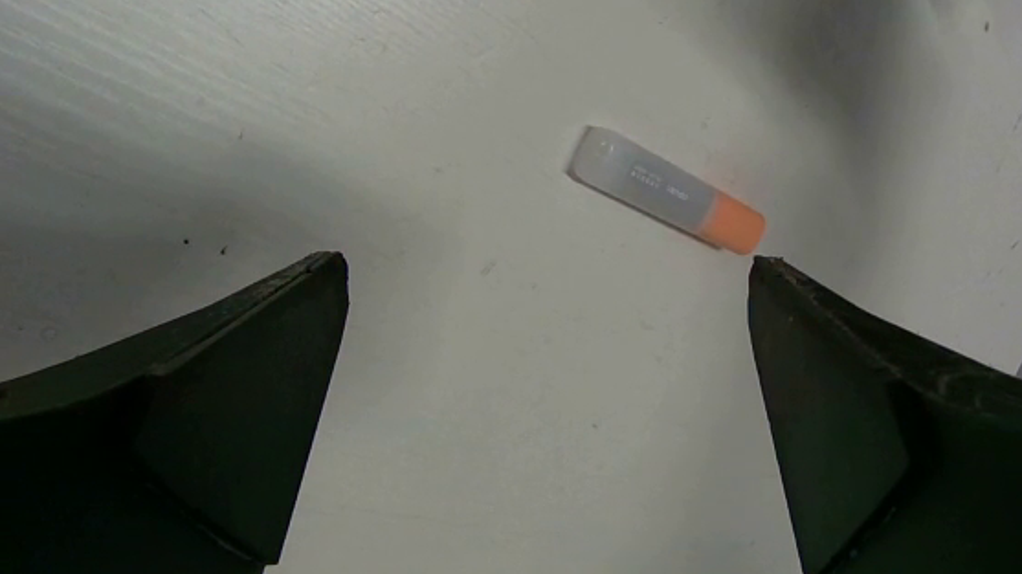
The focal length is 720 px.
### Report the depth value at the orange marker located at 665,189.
around 30.9 cm

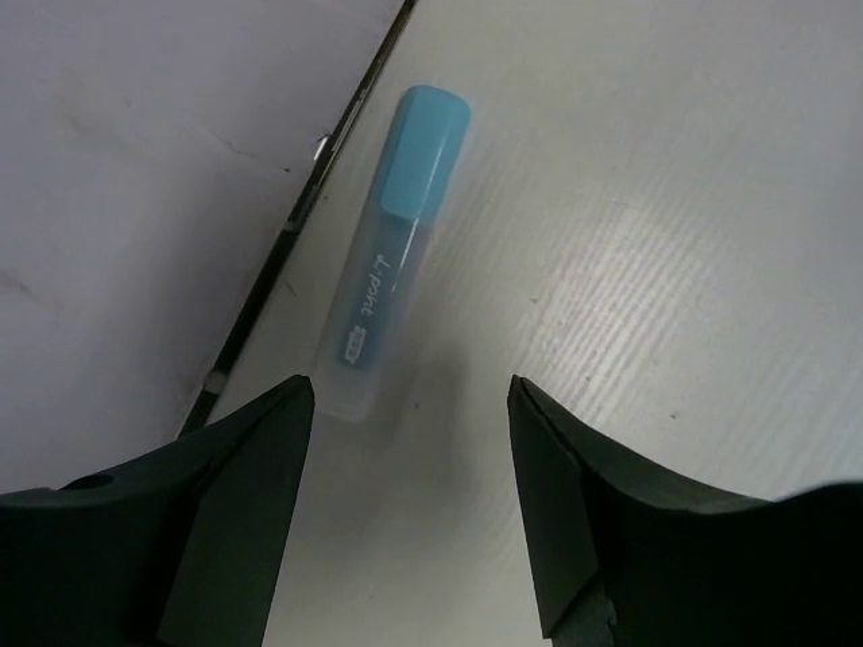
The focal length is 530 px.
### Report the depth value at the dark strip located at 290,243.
around 19.0 cm

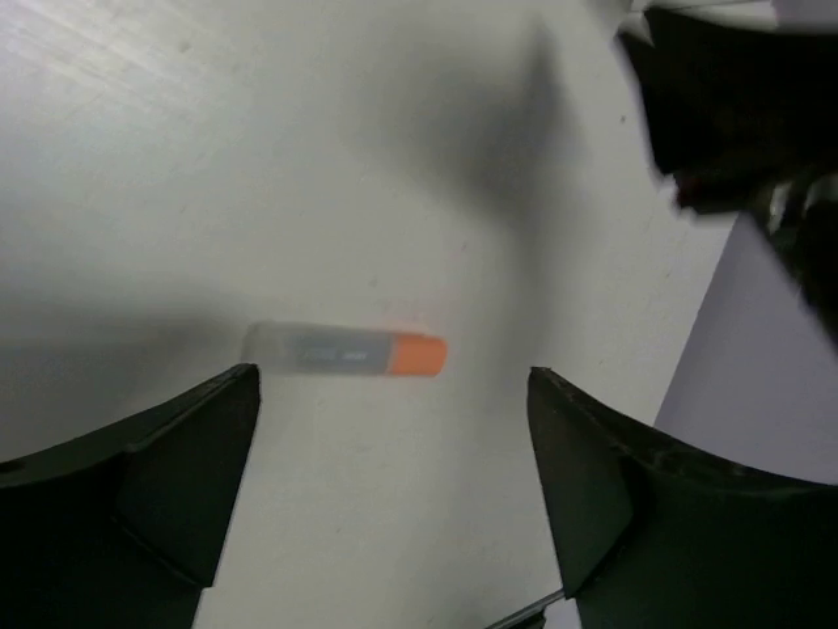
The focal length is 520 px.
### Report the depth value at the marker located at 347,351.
around 25.0 cm

